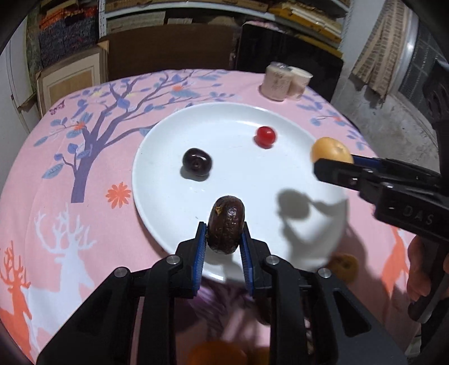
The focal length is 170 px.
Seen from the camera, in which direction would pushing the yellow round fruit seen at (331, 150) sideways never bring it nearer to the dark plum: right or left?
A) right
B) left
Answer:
A
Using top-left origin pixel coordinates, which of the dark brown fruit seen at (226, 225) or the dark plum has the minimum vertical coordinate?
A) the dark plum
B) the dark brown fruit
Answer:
A
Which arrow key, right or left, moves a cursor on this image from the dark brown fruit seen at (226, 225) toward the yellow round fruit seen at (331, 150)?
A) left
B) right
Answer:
B
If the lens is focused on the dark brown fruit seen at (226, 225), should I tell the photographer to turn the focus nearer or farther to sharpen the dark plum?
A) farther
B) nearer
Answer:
A
